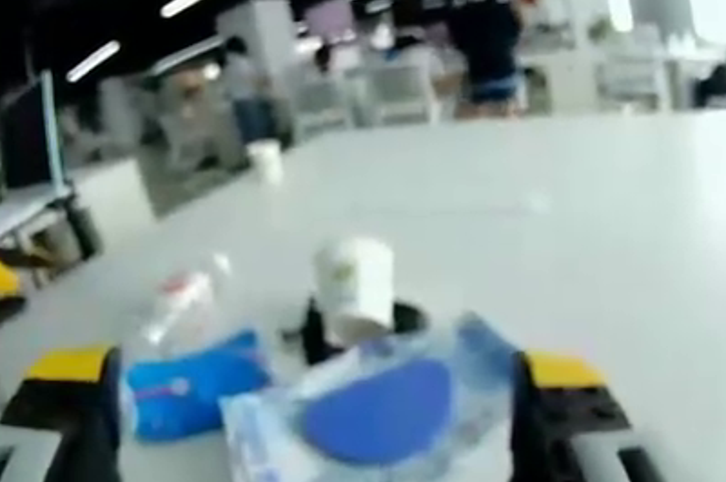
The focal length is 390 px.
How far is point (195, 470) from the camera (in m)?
0.216
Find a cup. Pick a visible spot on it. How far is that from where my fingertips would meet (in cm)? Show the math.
Where the fingertips would meet: pixel (343, 341), depth ≈ 12.8 cm
Cup: pixel (354, 267), depth ≈ 32.8 cm
Forward = object depth − fingertip depth = 32.8 − 12.8 = 20.0 cm
Right of the fingertips ≈ 2.7 cm
Down from the fingertips ≈ 1.6 cm
Total distance = √(forward² + right² + down²) = √(20.0² + 2.7² + 1.6²) = 20.2 cm
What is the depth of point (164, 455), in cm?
23.0
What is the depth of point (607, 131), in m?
0.682
